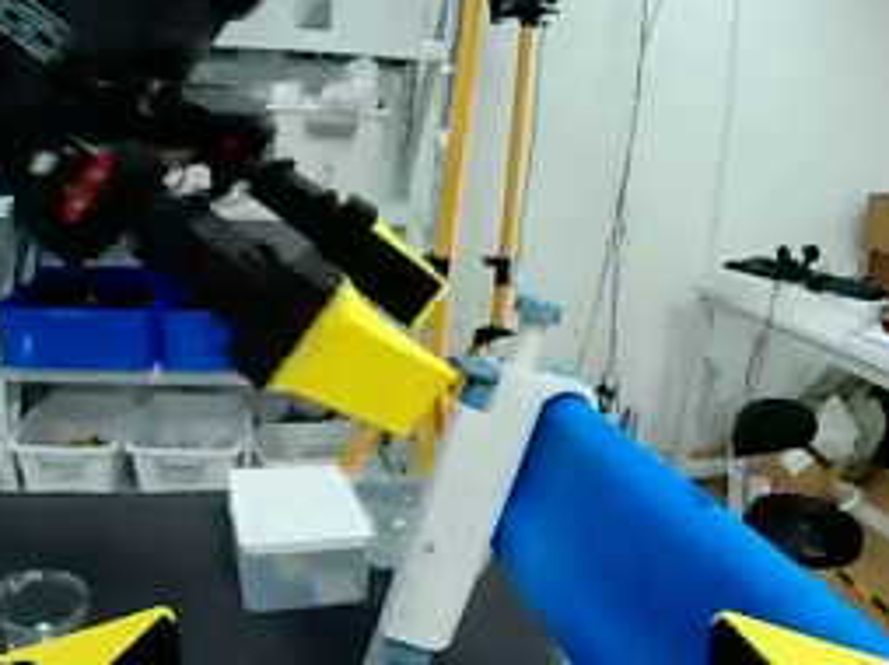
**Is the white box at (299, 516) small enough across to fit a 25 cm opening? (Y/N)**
Y

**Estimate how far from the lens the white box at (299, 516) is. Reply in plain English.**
The estimated depth of the white box at (299, 516) from the camera is 0.567 m.

